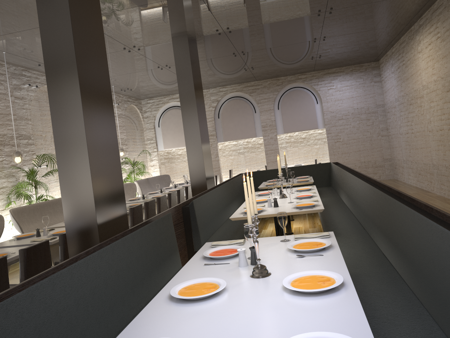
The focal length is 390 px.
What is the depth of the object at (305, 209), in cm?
451.0
